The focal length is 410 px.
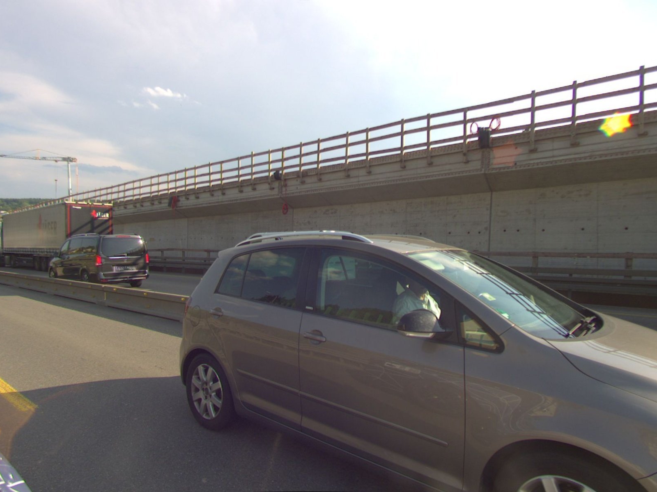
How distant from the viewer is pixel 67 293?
11.4 m

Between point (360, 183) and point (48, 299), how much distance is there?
12.0 metres

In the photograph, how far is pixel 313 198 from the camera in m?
19.6

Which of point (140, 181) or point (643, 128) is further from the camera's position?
point (140, 181)

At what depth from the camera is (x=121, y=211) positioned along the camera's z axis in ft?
105

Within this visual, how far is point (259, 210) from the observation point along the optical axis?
74.5ft

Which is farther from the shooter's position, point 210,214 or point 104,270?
point 210,214

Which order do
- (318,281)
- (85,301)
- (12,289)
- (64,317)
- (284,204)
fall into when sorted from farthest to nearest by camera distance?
(284,204)
(12,289)
(85,301)
(64,317)
(318,281)

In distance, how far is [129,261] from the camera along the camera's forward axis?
43.3 ft

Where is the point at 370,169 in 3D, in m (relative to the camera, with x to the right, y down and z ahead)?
(1.73, -3.12, 17.24)

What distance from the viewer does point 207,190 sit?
80.6ft

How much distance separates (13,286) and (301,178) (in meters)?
12.7

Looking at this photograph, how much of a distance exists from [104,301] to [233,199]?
1344cm

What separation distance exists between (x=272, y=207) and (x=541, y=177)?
42.1 feet

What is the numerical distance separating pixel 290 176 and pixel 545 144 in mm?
11099

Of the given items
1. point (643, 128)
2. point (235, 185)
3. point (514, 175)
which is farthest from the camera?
point (235, 185)

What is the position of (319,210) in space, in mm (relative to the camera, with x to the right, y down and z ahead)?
(-459, -1708, 20347)

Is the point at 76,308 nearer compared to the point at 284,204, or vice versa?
the point at 76,308

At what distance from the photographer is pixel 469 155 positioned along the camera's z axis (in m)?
14.7

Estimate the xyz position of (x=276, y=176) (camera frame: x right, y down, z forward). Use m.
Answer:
(-2.63, -3.37, 20.41)

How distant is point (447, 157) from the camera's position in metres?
15.2

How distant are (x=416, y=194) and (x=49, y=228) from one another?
21484mm

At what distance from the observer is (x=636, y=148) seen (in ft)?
38.9
